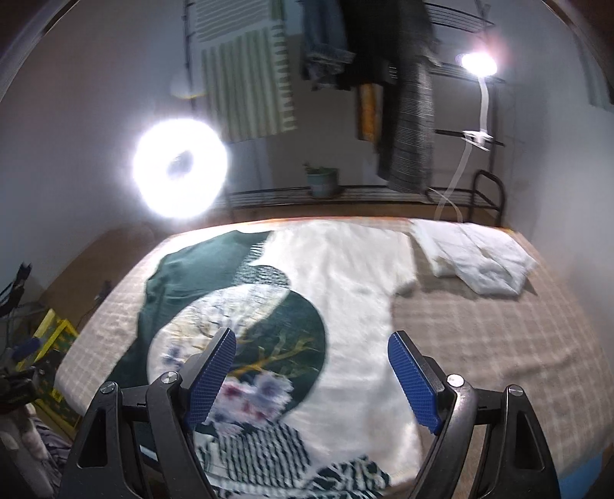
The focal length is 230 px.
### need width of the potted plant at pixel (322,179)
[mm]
138 mm

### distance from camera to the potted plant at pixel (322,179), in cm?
96.9 cm

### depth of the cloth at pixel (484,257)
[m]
0.397 m

